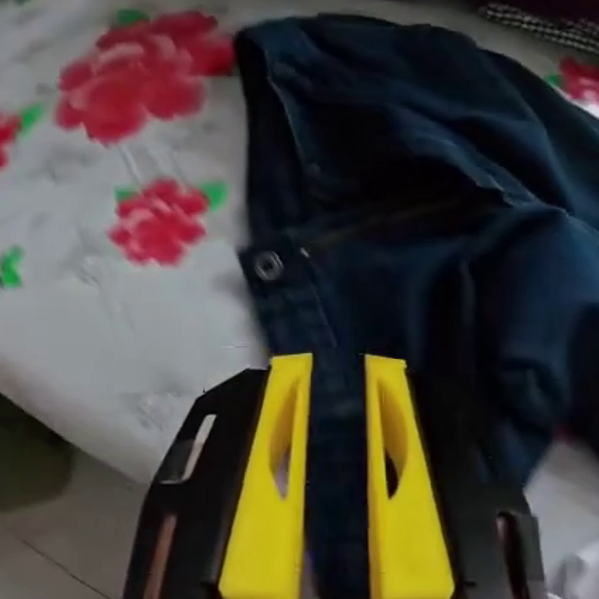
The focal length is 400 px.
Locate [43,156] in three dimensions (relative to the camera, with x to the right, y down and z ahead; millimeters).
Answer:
(-250, -146, 336)

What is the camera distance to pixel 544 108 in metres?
0.338

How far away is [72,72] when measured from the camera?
37.8 cm

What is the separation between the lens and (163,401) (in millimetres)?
260

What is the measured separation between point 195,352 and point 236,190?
13.4 centimetres

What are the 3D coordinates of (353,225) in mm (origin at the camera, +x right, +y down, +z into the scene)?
(37, -53, 277)

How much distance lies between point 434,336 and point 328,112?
20.2 cm

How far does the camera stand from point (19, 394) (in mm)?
272

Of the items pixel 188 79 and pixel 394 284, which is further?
pixel 188 79

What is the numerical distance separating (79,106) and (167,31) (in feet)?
0.434

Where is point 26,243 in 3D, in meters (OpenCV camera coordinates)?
(-0.236, -0.055, 0.302)

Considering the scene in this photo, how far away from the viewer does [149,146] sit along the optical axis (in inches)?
13.17

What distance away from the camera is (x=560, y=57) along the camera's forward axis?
400 mm

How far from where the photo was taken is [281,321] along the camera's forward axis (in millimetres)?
258

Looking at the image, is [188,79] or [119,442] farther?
[188,79]

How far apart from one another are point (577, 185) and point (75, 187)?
457 mm

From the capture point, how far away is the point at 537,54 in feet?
1.304

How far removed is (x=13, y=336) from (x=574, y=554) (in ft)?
1.536

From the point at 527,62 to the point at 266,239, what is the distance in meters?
0.398

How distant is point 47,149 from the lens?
1.113 ft
